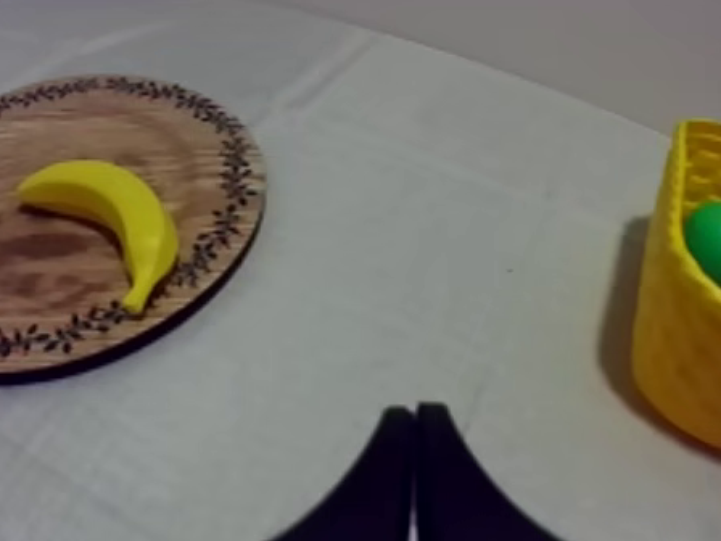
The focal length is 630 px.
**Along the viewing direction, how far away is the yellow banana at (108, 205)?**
34.8 centimetres

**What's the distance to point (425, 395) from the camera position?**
31.8 centimetres

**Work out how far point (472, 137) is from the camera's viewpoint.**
50.2 centimetres

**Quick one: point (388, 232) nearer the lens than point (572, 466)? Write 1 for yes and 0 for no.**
0

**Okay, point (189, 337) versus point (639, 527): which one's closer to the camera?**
point (639, 527)

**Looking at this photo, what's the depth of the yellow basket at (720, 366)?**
26.9 centimetres

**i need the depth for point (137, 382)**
29.8 centimetres

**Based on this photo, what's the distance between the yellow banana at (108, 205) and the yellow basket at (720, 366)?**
34.6 centimetres

